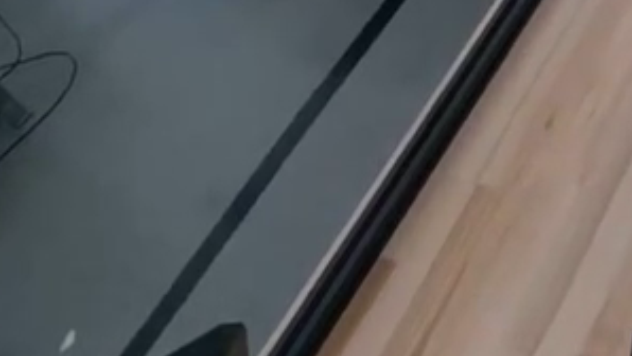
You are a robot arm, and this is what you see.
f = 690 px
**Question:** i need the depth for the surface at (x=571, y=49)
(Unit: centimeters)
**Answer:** 52.6 cm.

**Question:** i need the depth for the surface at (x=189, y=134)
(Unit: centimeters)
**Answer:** 217.6 cm.

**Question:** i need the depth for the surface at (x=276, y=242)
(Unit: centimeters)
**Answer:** 173.4 cm.

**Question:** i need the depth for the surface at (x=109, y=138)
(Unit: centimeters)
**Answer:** 234.7 cm.

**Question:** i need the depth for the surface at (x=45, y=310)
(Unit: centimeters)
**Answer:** 194.6 cm.

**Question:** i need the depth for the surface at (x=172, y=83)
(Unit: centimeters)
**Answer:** 239.7 cm.

